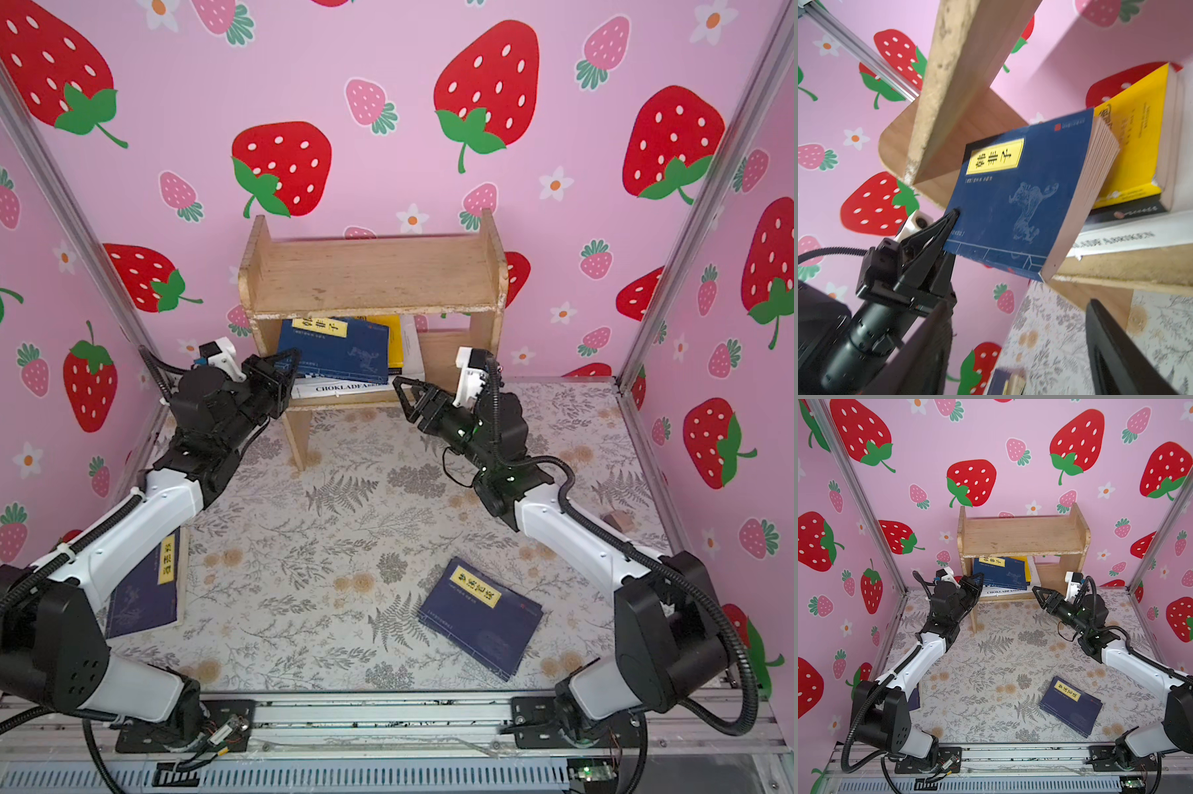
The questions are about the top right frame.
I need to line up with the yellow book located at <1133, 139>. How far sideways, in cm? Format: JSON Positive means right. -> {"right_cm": 10.5}
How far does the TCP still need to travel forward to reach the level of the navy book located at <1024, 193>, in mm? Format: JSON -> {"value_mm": 114}
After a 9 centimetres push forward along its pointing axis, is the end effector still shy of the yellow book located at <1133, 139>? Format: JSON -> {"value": true}
